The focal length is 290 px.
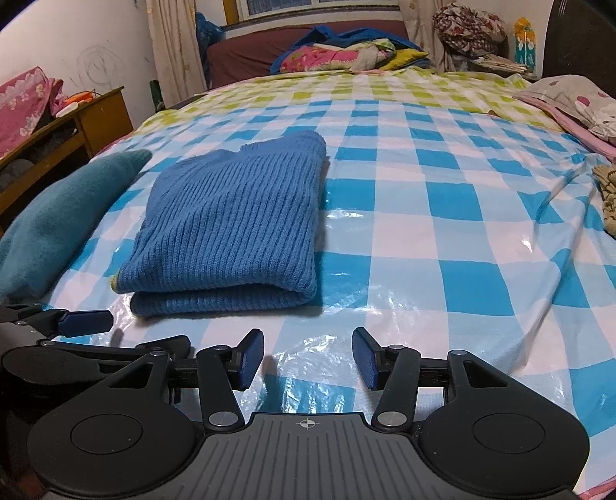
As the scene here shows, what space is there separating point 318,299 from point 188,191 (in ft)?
0.524

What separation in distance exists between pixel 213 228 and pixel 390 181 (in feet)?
0.649

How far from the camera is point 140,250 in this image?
21.3 centimetres

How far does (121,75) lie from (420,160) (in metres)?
2.453

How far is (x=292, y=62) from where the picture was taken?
158.3cm

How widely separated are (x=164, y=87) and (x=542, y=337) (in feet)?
8.691

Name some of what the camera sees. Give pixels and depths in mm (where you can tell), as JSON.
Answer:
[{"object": "checked plastic sheet", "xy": [442, 230], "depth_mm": 241}, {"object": "teal fleece garment", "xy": [57, 219]}, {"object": "blue ribbed knit sweater", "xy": [230, 230], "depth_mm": 204}, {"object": "patterned cloth", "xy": [610, 200]}, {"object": "wooden cabinet", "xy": [77, 127]}]

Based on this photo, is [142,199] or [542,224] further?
[142,199]

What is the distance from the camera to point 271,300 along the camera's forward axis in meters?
0.198

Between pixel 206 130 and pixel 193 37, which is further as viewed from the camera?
pixel 193 37

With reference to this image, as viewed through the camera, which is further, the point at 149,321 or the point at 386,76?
the point at 386,76

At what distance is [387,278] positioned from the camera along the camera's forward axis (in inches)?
8.31

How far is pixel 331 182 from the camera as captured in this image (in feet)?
1.028

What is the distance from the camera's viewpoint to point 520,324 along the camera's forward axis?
0.154 metres

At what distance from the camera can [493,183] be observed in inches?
11.19

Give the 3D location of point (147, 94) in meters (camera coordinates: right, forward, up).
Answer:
(-1.423, 1.889, 1.506)

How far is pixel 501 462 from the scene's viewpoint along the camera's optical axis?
3.6cm

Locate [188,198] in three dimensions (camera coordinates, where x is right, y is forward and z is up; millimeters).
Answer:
(-112, 244, 63)
